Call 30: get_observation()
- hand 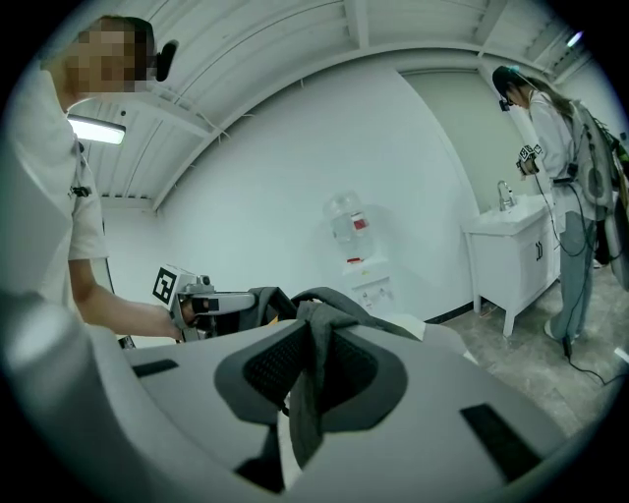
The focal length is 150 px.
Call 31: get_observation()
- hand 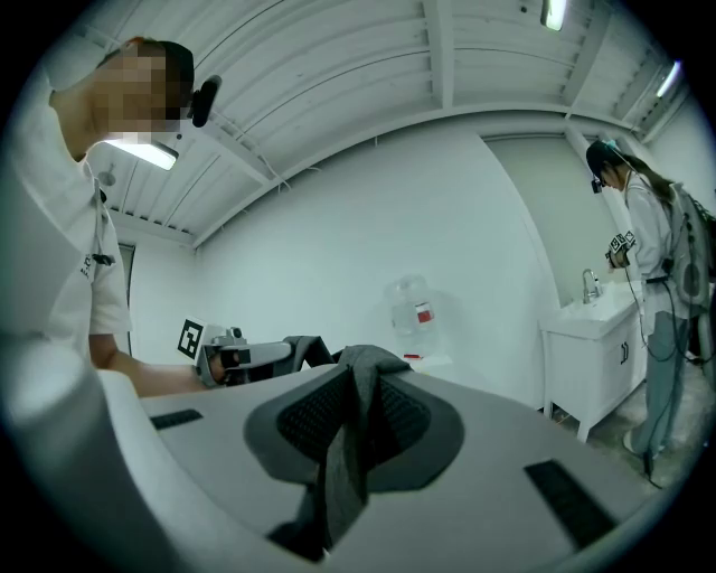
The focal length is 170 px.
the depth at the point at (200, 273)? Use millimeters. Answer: 2229
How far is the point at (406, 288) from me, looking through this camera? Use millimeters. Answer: 934
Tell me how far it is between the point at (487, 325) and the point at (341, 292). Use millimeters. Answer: 1101
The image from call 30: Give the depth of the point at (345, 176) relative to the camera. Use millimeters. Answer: 1140
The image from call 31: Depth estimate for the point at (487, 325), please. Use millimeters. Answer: 961
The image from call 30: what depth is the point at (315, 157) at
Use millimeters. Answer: 1187
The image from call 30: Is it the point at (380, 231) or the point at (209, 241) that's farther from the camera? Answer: point at (209, 241)
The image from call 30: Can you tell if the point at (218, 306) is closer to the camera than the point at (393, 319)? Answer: Yep.
